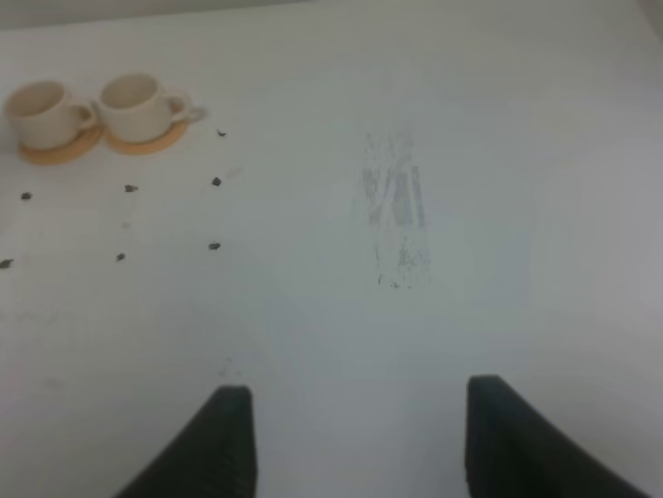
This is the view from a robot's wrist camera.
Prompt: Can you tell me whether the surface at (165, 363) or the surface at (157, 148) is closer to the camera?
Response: the surface at (165, 363)

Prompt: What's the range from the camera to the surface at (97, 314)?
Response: 44.0 centimetres

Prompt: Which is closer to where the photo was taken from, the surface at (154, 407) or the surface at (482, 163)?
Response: the surface at (154, 407)

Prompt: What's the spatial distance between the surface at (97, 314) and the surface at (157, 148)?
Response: 17.5 centimetres

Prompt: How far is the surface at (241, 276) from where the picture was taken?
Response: 45.2 centimetres

